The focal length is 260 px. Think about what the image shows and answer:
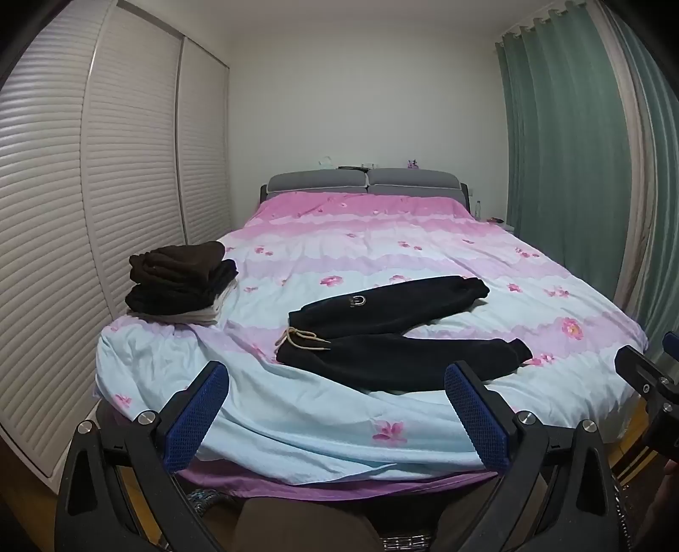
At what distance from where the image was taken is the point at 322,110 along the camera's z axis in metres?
2.130

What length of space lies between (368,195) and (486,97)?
1848mm

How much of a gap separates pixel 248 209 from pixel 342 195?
118.8 cm

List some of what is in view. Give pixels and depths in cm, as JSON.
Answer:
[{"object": "beige drawstring", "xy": [295, 342], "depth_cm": 49.0}]

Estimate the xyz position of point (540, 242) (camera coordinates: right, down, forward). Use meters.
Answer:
(1.769, -0.403, 1.734)

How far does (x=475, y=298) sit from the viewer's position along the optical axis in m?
0.622

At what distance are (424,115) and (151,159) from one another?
2389mm

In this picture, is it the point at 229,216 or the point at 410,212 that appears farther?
the point at 229,216

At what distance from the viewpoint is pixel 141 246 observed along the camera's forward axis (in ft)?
4.066

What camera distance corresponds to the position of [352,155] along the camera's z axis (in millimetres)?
2297

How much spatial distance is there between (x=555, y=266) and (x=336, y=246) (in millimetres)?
919

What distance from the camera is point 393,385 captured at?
0.408 metres

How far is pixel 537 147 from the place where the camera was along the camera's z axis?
4.968 ft

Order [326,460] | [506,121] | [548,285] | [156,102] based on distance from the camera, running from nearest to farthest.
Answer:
[326,460] < [548,285] < [156,102] < [506,121]

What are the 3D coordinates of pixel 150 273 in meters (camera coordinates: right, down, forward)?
(-0.496, -0.042, 0.572)

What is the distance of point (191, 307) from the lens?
0.588 m

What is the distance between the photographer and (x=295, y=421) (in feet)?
1.111

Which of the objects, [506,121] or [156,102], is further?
[506,121]
